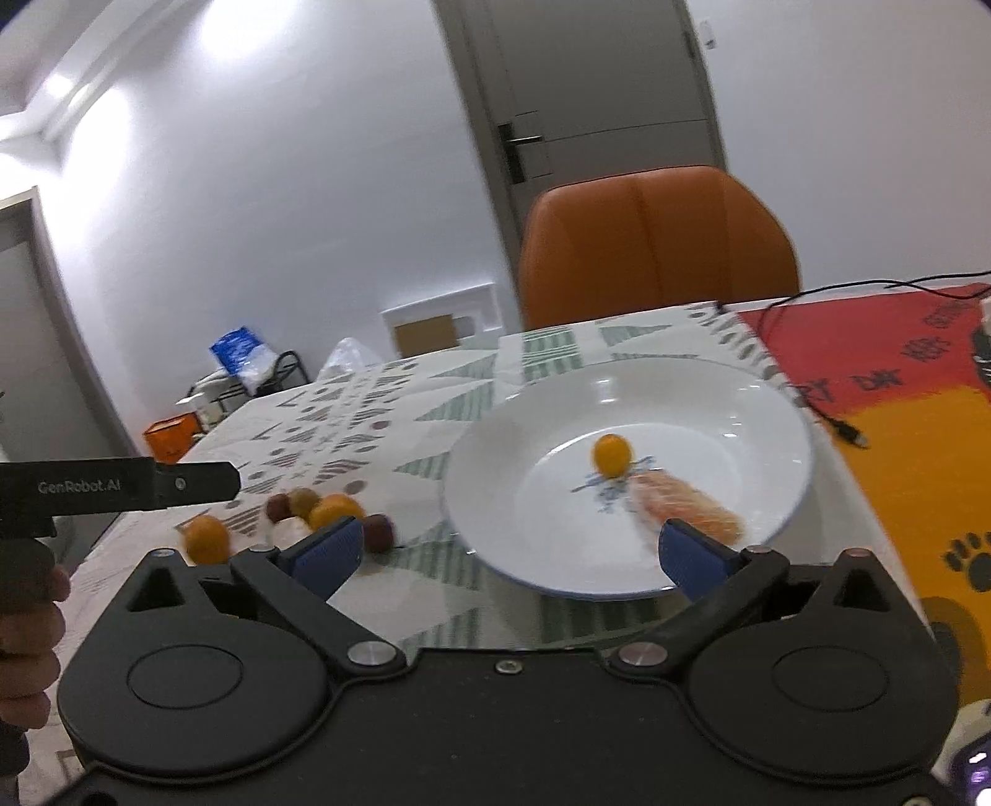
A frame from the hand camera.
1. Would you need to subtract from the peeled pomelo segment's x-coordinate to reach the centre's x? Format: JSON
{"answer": "yes"}
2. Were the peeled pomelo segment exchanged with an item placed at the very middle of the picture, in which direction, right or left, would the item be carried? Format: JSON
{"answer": "right"}
